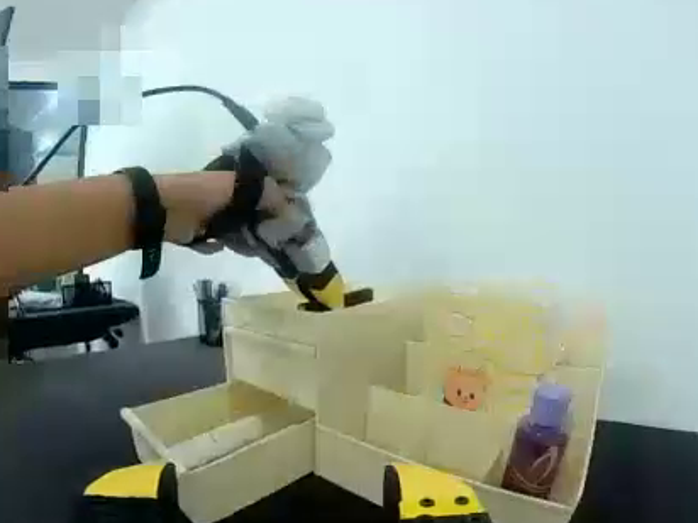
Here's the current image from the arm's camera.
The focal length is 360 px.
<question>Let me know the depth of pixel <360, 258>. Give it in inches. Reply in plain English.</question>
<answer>22.8 in or so.</answer>
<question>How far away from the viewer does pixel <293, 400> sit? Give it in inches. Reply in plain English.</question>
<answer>It's 11.6 in away.</answer>
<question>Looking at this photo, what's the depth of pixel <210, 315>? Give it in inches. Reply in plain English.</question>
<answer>Maybe 28.0 in.</answer>
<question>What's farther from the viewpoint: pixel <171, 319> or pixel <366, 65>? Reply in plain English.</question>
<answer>pixel <171, 319></answer>
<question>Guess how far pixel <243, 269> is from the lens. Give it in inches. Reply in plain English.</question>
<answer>I'd say 30.5 in.</answer>
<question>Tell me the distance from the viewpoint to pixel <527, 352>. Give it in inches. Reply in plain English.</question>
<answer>Somewhere near 9.9 in.</answer>
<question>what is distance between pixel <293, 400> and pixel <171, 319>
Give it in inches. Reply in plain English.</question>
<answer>It comes to 35.3 in.</answer>
